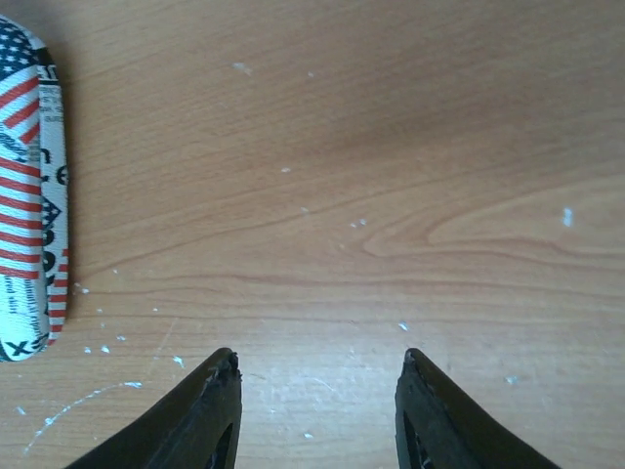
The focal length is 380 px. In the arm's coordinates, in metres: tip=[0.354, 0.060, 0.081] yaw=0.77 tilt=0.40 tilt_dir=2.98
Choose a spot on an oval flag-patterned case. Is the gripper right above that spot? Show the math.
Oval flag-patterned case: pixel (33, 166)
Going straight down, the gripper lands at: (360, 281)
Error right in the picture ≈ -0.143 m
Error up in the picture ≈ 0.052 m
Picture right, in the arm's axes = (cos(yaw), sin(yaw)) = (cos(0.77), sin(0.77)) = (0.718, 0.696)
Picture up, in the arm's axes = (-sin(yaw), cos(yaw)) = (-0.696, 0.718)
Move = error right * picture right + error up * picture up = -0.143 * (0.718, 0.696) + 0.052 * (-0.696, 0.718) = (-0.139, -0.062) m
Goal = tip + move = (0.354, 0.060) + (-0.139, -0.062) = (0.215, -0.002) m
Distance to move = sqrt((-0.139)^2 + (-0.062)^2) = 0.152 m
Lined up (within 0.02 m)? 0.152 >= 0.02, so no
